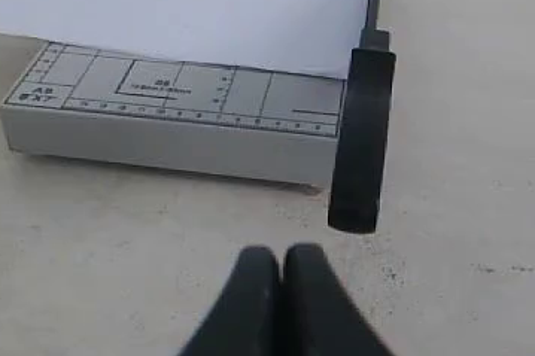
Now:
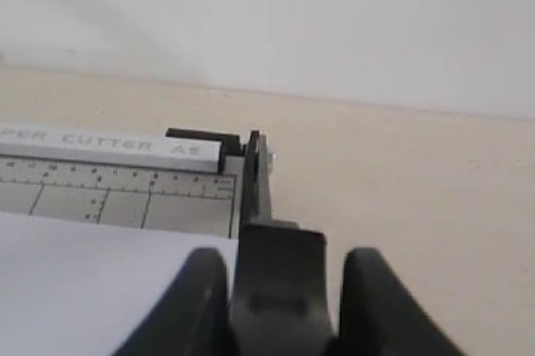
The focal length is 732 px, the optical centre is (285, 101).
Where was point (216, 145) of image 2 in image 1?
out of view
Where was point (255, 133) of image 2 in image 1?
out of view
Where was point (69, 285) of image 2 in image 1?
[254, 7]
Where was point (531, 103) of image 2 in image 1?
out of view
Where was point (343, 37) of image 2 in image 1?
out of view
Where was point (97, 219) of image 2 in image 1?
out of view
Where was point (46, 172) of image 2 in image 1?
out of view
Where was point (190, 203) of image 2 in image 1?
out of view
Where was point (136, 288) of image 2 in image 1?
[296, 10]
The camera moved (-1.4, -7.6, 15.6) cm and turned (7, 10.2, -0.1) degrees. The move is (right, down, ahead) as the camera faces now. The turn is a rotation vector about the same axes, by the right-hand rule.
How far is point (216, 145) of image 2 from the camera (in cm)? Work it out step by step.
Match in image 1: out of view, so can't triangulate
Depth by eye: about 38.5 cm
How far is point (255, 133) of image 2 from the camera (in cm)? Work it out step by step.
Match in image 1: out of view, so can't triangulate
Depth by eye: about 41.1 cm
